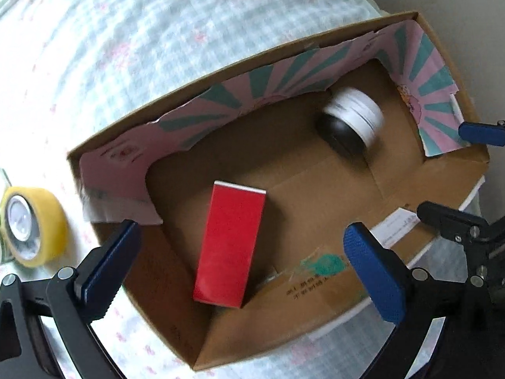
Input: How wide is the red box @ x=236, y=207, for grasping purposes?
Output: 1.6 inches
Input: Tell me which of the red box @ x=236, y=207 and the cardboard box @ x=273, y=149 is more distant from the lens.
Output: the cardboard box
Input: what depth is the yellow tape roll @ x=46, y=230 at
Output: 7.0 inches
